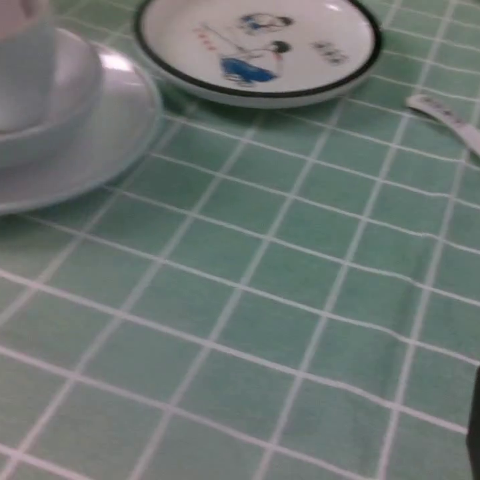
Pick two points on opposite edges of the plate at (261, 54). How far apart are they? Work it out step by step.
Actual size: about 17.3 cm
Edge pixels: (143, 54), (379, 54)
Size in pixels = 379 - 143 = 236 px
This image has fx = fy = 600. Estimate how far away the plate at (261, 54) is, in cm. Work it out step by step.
Depth = focal length * actual size / size in pixels = 600 * 17.3 / 236 = 44.0 cm
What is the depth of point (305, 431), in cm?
27.4
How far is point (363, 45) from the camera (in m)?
0.48
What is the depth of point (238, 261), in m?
0.34
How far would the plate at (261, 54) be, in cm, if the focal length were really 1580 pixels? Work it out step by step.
Depth = focal length * actual size / size in pixels = 1580 * 17.3 / 236 = 115.8 cm
